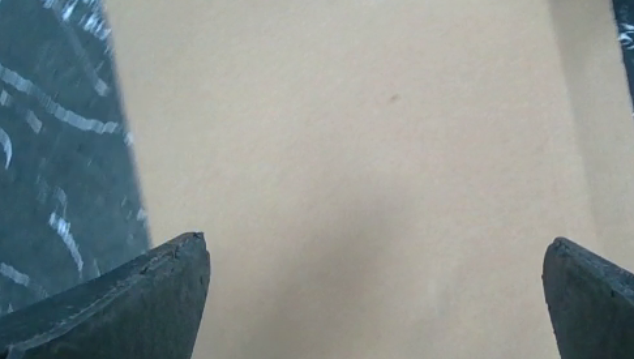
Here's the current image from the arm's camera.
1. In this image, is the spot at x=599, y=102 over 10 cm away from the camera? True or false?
True
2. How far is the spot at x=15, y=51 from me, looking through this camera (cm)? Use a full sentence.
Measured from the camera, the spot at x=15, y=51 is 27.9 cm away.
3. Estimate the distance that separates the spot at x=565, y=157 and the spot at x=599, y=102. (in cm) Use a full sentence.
In the real scene, the spot at x=565, y=157 and the spot at x=599, y=102 are separated by 7.9 cm, point to point.
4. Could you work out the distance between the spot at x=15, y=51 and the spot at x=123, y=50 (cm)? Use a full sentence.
distance from the spot at x=15, y=51 to the spot at x=123, y=50 is roughly 8.9 cm
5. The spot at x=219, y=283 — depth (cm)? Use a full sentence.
The spot at x=219, y=283 has a depth from the camera of 22.0 cm.
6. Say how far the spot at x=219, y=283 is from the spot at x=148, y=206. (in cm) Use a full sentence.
Measured in 3D, the distance from the spot at x=219, y=283 to the spot at x=148, y=206 is 3.9 cm.
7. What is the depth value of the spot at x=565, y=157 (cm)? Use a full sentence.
Judging by eye, the spot at x=565, y=157 is 23.3 cm from the camera.
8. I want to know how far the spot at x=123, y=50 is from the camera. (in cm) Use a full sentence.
In this image, the depth of the spot at x=123, y=50 is roughly 22.1 cm.
